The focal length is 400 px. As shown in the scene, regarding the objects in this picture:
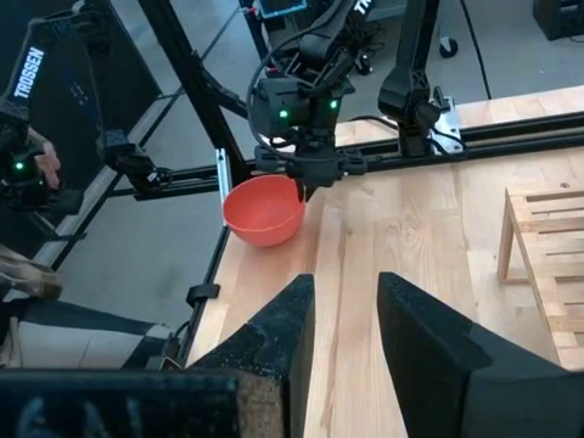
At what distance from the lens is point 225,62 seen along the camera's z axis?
3.593 metres

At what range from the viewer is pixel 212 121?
29.06 inches

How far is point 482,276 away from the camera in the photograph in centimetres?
54.4

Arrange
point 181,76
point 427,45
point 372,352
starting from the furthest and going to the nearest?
1. point 181,76
2. point 427,45
3. point 372,352

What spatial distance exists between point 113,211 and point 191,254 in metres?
0.867

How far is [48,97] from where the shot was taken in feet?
8.575

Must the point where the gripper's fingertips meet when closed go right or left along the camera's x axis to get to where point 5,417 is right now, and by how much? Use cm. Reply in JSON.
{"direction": "left", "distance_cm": 4.1}

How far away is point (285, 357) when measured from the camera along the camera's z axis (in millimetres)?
61

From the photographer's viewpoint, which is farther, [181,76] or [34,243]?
[34,243]

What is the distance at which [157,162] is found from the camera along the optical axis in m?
2.921

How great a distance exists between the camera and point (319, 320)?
1.893ft

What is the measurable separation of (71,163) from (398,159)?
265.5 cm

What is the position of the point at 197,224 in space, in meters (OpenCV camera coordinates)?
(-0.524, 0.031, 2.209)

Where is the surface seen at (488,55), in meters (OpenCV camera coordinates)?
(1.316, -1.094, 2.562)

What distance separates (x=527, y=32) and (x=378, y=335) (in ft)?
9.681

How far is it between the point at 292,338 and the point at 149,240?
7.618ft

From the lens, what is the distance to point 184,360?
0.601 metres

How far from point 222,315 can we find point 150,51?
13.070 feet

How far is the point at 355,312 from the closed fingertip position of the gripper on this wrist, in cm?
48.0

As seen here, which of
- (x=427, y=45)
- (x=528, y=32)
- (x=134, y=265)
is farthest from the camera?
(x=528, y=32)

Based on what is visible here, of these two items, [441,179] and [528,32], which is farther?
[528,32]

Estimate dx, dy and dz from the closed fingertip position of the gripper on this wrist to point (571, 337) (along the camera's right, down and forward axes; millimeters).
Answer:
(209, 76, 193)

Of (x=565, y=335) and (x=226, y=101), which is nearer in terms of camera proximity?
(x=565, y=335)

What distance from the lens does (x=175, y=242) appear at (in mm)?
2150

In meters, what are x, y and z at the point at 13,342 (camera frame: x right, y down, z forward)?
(-0.590, 0.263, 0.844)

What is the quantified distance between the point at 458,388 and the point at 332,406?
1.563 ft

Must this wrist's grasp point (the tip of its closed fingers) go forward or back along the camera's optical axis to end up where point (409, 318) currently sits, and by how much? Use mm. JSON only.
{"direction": "back", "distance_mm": 30}
